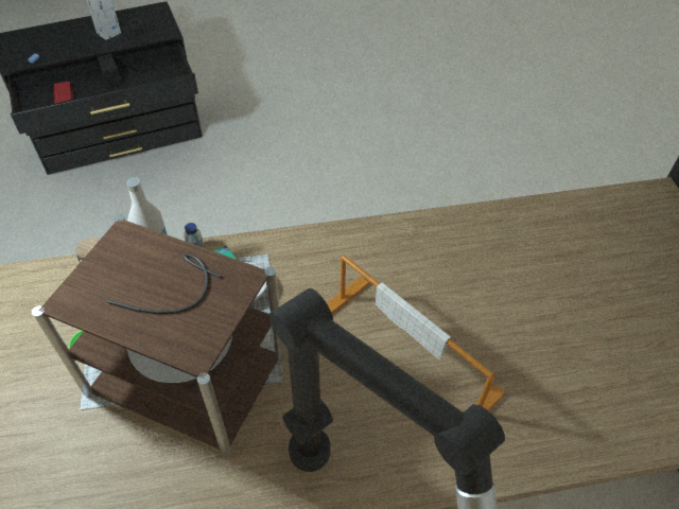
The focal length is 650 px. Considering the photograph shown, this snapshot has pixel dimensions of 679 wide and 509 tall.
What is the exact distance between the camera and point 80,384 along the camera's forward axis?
4.563 feet

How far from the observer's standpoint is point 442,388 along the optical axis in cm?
145.8

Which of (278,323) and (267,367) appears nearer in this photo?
(278,323)

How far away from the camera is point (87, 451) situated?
1.359 m

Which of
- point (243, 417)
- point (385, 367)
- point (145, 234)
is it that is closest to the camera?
point (385, 367)

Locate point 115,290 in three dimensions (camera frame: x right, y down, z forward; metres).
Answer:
(-0.422, 0.067, 1.225)

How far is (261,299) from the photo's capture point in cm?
160.4

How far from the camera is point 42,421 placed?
140.0 centimetres

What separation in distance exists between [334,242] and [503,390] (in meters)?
0.576

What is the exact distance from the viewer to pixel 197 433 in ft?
4.516

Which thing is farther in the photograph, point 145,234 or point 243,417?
point 243,417

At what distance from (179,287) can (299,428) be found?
34.5 centimetres

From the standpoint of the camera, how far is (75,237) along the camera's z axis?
263.8cm

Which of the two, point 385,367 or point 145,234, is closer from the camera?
point 385,367

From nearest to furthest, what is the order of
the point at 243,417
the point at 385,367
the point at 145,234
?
the point at 385,367
the point at 145,234
the point at 243,417

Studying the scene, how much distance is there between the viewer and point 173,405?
4.645 feet

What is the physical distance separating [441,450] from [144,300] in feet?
2.027

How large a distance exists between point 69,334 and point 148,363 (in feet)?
1.171

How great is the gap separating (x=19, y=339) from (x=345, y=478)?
827mm

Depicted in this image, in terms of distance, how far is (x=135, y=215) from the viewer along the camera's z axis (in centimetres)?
148.4

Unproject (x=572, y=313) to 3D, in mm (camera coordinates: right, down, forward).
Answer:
(568, 144, 1590)

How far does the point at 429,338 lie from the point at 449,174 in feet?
5.362

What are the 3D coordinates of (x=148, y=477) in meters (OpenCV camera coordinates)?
(-0.389, 0.454, 1.325)
